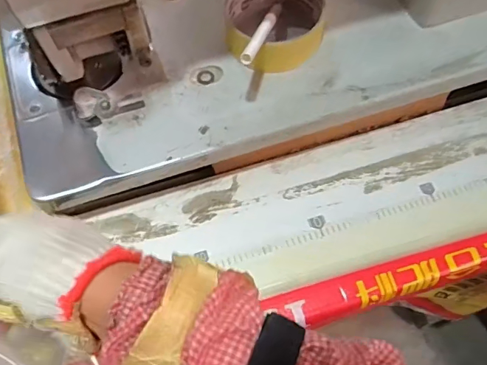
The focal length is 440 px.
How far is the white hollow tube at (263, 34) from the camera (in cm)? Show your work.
Edge pixels: (280, 4), (242, 64)
Actual span ≈ 5.3 cm
Span in pixels = √((280 - 242)² + (64 - 4)²) = 71 px
Depth = focal length · actual span / span in pixels = 440 · 5.3 / 71 = 32.8 cm
